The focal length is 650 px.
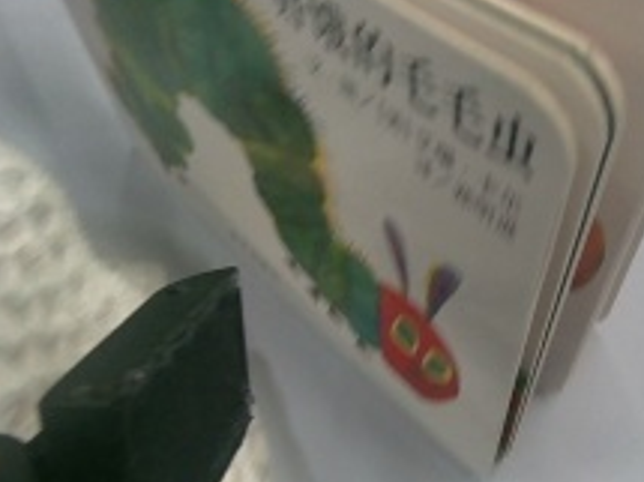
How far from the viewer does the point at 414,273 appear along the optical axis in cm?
13.1

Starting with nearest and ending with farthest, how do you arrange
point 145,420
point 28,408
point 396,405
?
point 145,420, point 28,408, point 396,405

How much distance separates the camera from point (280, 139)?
0.146 meters

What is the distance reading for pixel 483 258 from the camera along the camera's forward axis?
0.108m

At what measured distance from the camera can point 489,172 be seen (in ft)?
0.310

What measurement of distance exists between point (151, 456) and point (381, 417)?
0.391ft

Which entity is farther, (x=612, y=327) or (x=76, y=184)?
(x=76, y=184)

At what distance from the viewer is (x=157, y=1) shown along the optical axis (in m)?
0.154

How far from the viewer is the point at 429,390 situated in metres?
0.162

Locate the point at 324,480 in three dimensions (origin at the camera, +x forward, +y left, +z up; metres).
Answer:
(0.174, -0.001, -0.064)

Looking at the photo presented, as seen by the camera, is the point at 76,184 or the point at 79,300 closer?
the point at 79,300

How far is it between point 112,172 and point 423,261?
16.4 cm

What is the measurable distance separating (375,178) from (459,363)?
0.155 feet

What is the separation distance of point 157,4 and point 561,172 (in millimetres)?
108

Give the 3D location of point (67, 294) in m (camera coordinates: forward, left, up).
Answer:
(0.165, 0.059, -0.013)

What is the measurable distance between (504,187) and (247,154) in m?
0.086

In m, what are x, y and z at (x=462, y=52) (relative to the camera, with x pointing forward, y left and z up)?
(0.085, -0.019, 0.025)

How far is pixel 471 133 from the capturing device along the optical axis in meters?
0.092

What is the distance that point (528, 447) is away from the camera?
0.559 ft

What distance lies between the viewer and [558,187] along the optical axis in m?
0.084

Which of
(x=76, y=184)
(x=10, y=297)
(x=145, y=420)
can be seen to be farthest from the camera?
(x=76, y=184)

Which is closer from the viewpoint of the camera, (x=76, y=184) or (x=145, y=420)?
(x=145, y=420)

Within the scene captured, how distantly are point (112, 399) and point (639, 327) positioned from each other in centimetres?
16.7
